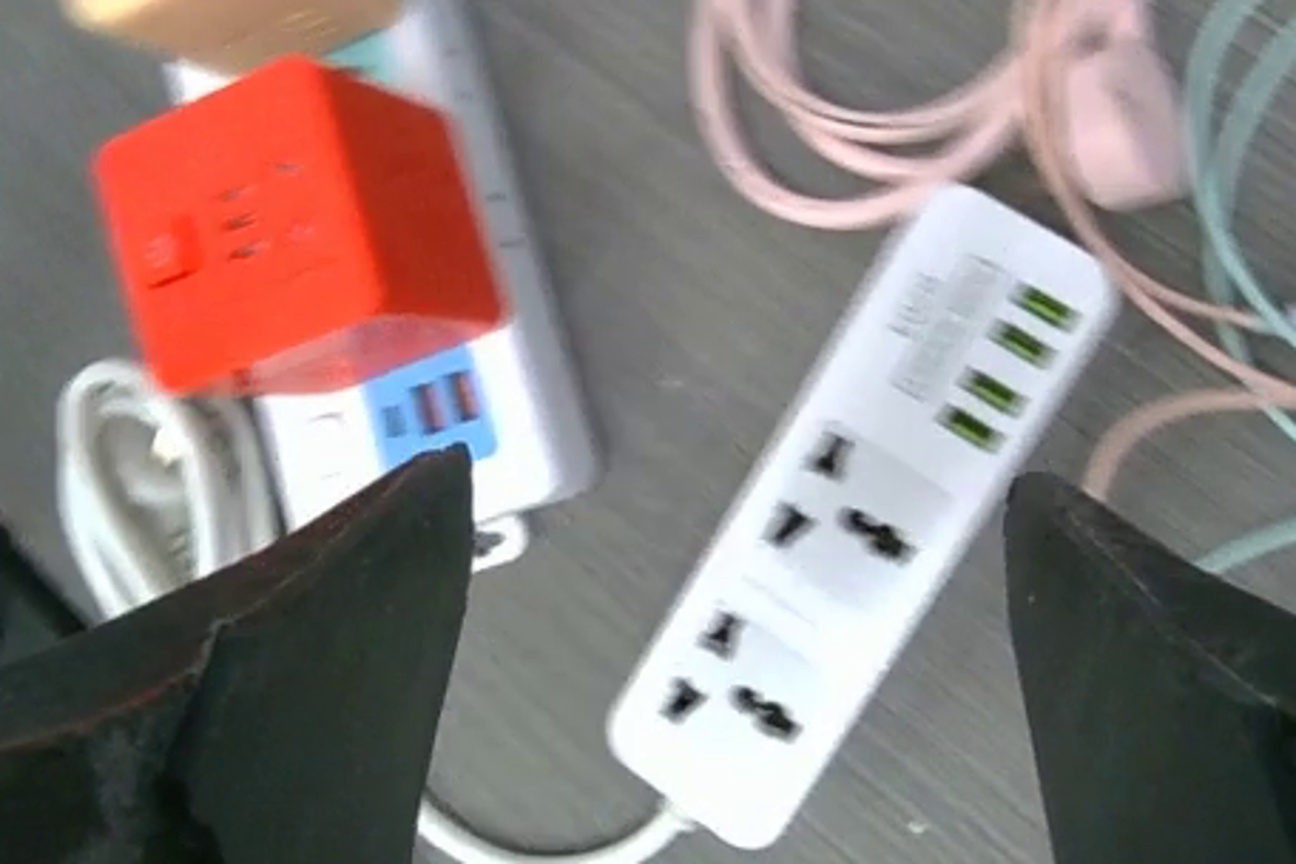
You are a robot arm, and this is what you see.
[request] Width of the pastel power strip near (x=976, y=325) greater than 7 cm? True or false?
[reply] false
[request] What's the biggest dimension of the pastel power strip near (x=976, y=325) (centimeters)?
[reply] It's 15.8 cm long.
